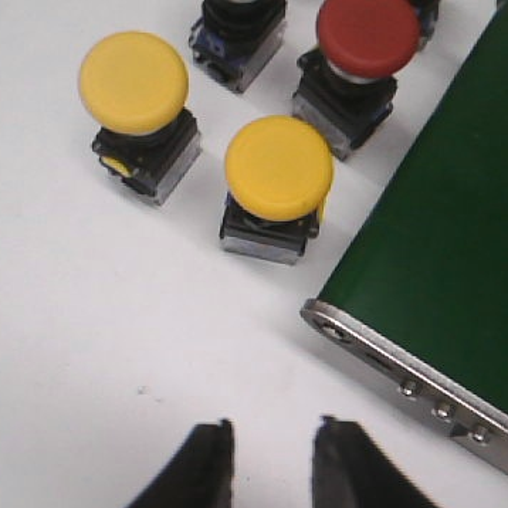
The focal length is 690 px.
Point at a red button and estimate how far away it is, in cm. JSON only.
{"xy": [366, 34], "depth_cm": 25.5}
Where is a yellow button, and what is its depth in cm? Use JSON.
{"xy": [134, 80], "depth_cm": 24.4}
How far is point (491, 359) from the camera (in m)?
0.240
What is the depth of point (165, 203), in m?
0.315
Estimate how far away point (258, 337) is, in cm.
30.5
